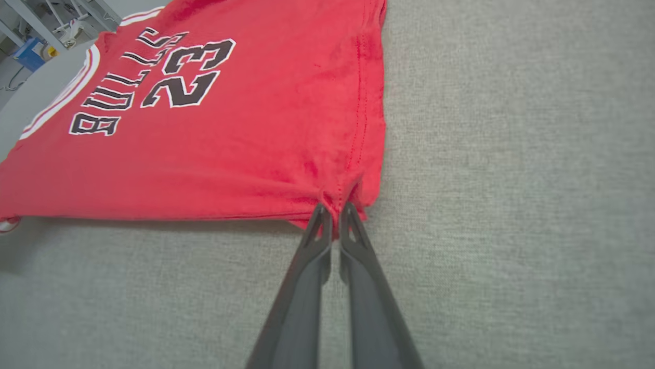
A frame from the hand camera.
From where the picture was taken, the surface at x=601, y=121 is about 12.7 cm away.
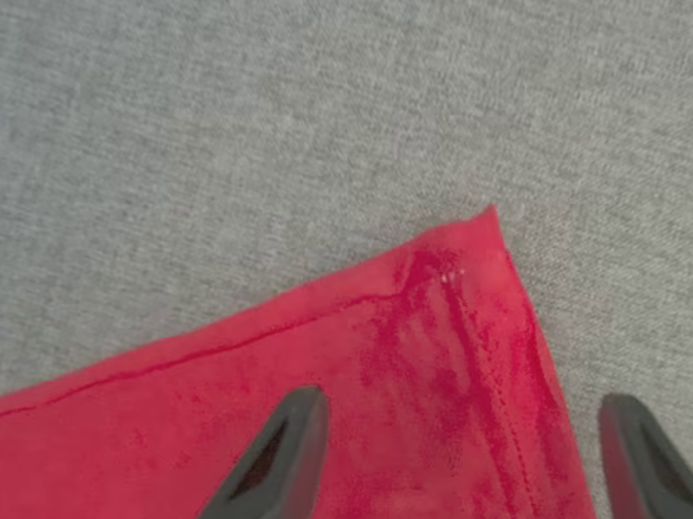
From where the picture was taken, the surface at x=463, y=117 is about 14.6 cm away.
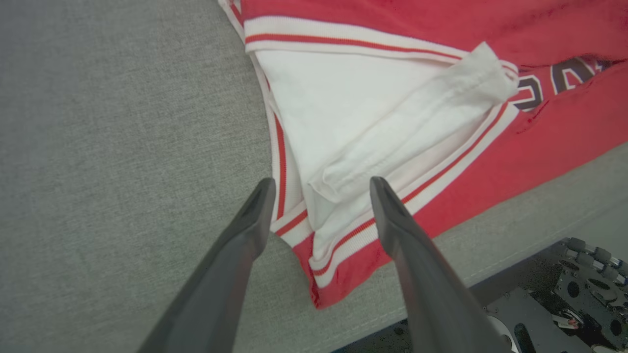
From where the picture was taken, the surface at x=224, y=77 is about 13.3 cm away.
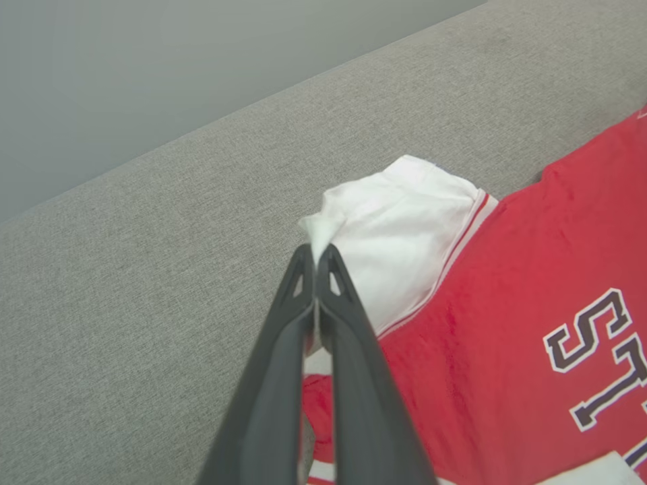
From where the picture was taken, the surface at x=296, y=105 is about 28.3 cm away.
